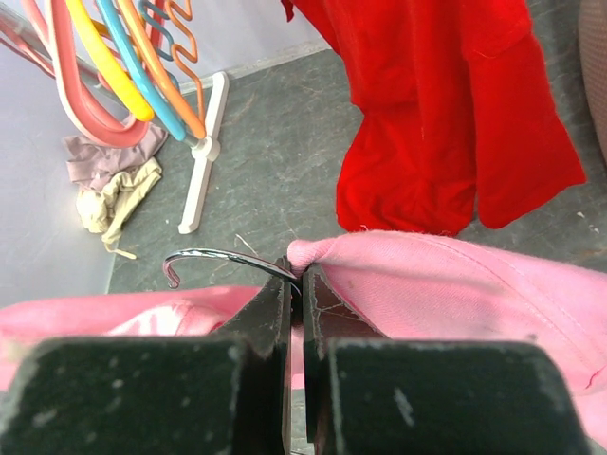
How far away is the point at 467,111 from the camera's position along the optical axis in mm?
307

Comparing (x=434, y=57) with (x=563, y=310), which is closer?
(x=563, y=310)

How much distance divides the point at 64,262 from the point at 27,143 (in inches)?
10.44

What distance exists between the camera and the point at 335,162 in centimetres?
63.2

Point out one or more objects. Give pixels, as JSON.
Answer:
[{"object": "metal hook", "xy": [213, 255]}]

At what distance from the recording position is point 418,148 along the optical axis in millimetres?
530

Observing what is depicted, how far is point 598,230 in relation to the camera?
0.428m

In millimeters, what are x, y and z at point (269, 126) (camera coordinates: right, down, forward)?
(-66, -202, 732)

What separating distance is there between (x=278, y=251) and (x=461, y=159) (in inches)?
13.59

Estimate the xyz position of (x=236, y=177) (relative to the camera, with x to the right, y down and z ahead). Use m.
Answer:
(-0.132, -0.101, 0.734)

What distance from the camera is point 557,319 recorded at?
6.60 inches

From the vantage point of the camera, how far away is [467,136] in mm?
345

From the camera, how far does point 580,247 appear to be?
1.415 ft

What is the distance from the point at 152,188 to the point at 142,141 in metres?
0.115

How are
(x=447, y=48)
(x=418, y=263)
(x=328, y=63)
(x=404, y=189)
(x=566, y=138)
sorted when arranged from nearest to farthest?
(x=418, y=263)
(x=447, y=48)
(x=566, y=138)
(x=404, y=189)
(x=328, y=63)

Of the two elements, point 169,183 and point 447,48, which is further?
point 169,183

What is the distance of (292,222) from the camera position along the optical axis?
25.11 inches

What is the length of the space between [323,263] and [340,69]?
0.627 meters
